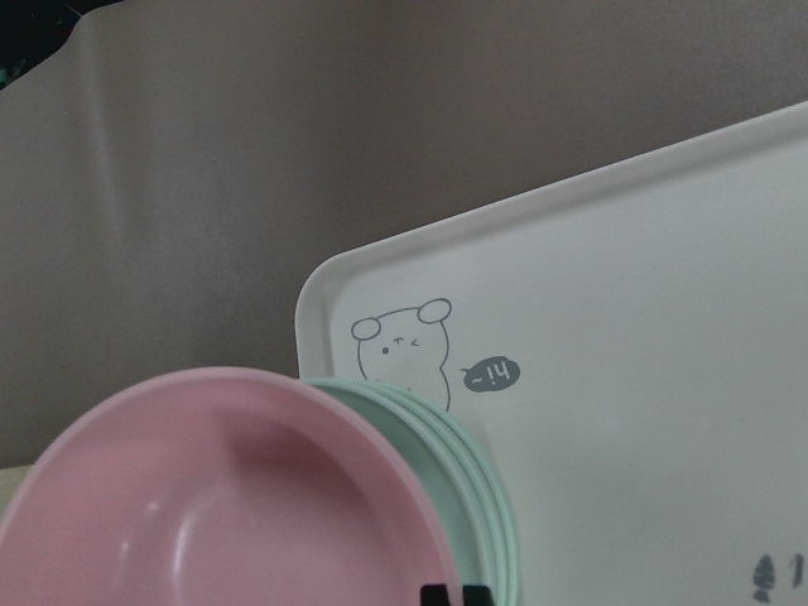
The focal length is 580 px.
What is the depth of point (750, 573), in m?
0.221
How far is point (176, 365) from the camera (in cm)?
38.0
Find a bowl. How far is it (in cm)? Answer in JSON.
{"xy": [226, 505], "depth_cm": 20.1}
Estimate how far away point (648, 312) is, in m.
0.254
